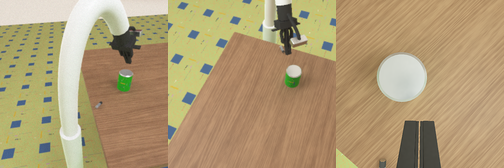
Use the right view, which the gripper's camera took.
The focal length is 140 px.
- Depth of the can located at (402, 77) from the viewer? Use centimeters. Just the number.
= 19.9
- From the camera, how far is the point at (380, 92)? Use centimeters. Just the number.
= 30.4
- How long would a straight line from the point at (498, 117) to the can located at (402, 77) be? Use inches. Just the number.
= 10.8
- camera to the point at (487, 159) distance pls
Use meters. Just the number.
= 0.333
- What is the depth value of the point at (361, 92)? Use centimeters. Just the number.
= 30.0
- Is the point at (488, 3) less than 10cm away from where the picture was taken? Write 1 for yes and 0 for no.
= 0
